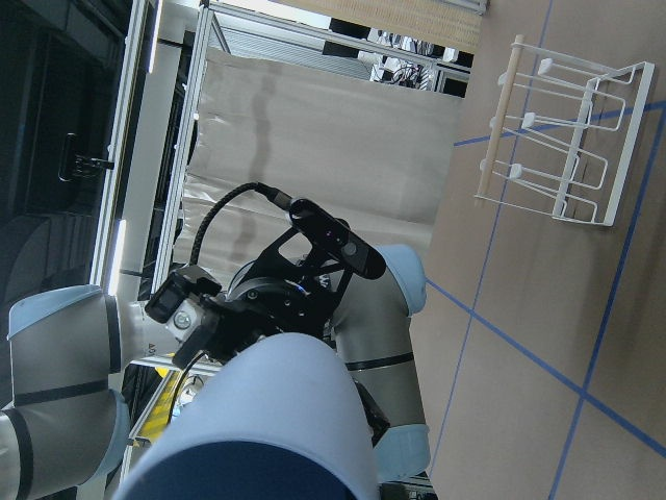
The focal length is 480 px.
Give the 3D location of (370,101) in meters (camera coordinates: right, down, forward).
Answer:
(0.143, -0.554, 1.813)

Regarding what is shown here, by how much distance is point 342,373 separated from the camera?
18.1 cm

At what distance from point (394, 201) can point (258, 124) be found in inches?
23.35

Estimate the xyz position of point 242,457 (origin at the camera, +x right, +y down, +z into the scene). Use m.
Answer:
(-0.034, 0.078, 0.180)

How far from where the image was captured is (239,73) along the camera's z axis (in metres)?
1.772

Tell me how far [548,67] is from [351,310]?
442 millimetres

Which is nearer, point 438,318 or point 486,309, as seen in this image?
point 486,309

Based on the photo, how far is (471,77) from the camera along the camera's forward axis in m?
1.361

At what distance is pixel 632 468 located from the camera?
562mm

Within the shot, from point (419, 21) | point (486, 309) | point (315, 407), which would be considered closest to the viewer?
point (315, 407)

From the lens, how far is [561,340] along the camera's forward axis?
73.9 centimetres

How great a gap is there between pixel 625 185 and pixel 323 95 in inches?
51.69

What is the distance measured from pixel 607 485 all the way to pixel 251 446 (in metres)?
0.598

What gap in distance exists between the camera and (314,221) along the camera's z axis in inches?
14.56

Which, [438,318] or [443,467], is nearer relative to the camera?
[443,467]

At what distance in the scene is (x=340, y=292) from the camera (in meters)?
0.393

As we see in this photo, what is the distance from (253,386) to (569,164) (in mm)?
777

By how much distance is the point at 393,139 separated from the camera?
1.835 metres

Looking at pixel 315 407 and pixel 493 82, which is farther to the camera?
pixel 493 82

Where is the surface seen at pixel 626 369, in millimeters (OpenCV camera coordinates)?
(368, 151, 599)

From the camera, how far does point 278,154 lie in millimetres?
1817

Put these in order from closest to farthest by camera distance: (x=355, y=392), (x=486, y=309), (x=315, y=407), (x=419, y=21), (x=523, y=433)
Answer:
(x=315, y=407) → (x=355, y=392) → (x=523, y=433) → (x=486, y=309) → (x=419, y=21)

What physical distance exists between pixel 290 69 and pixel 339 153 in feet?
1.172
